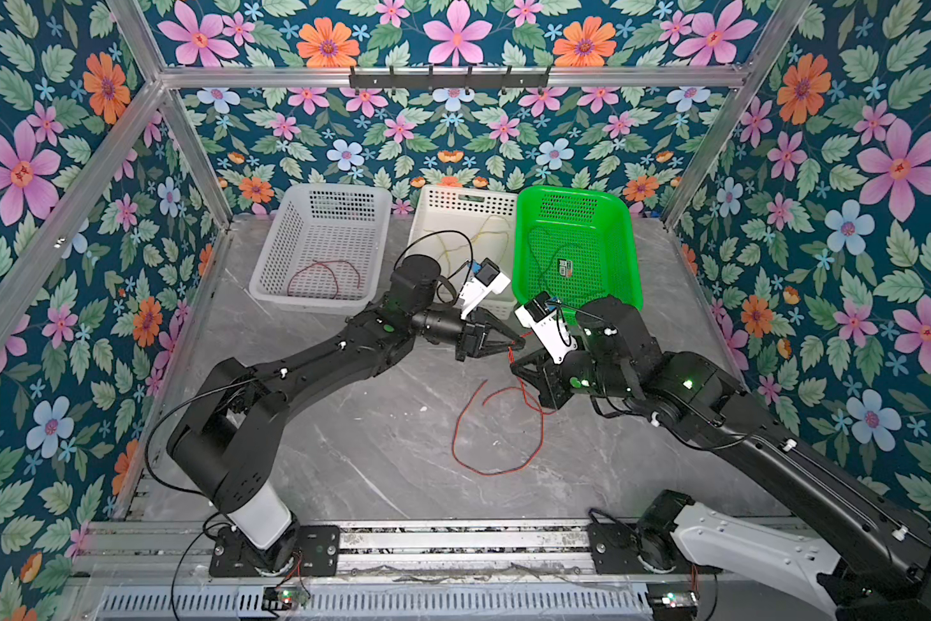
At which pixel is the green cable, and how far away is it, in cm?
(541, 270), 110.5 cm
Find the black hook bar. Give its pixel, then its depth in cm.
(391, 81), 93.4 cm
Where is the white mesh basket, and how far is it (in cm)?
(326, 245), 115.6 cm
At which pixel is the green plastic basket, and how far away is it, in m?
(578, 246), 1.158 m
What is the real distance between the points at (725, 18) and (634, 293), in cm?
54.3
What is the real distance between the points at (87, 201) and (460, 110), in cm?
71.6
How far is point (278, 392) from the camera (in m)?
0.480
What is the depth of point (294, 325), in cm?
102.2
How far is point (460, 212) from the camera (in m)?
1.208
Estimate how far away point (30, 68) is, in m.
0.669
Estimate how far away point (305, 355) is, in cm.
54.7
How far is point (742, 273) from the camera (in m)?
1.001
